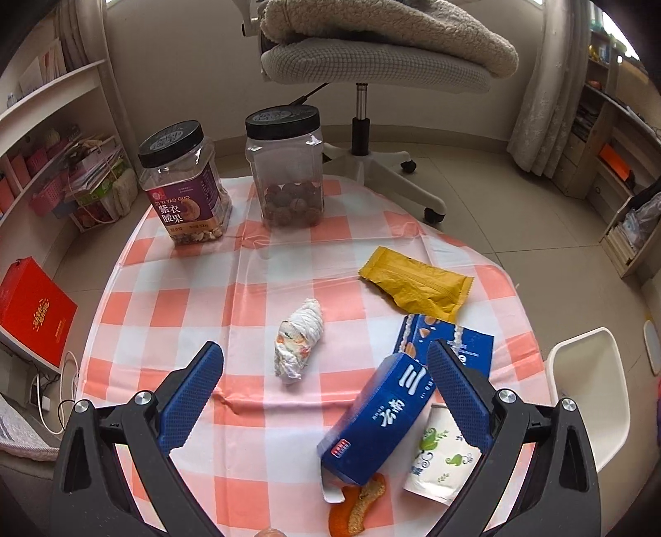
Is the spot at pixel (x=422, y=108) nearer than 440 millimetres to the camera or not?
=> No.
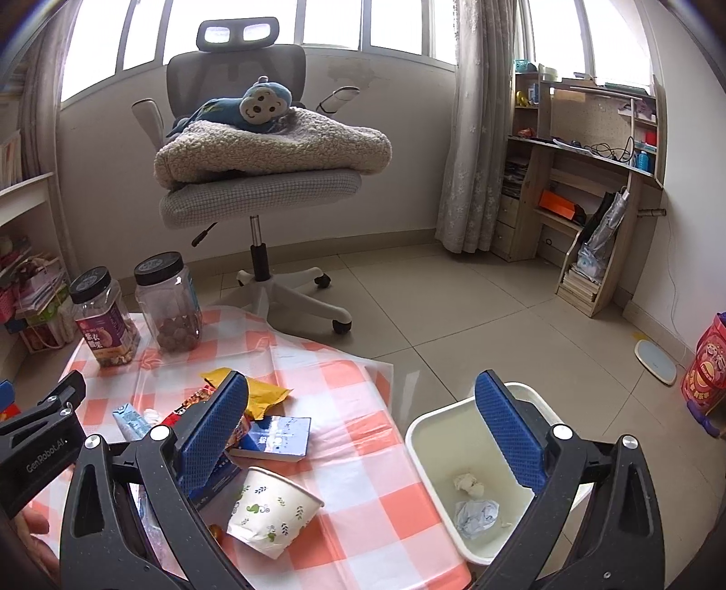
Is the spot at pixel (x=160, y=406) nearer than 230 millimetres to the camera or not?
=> No.
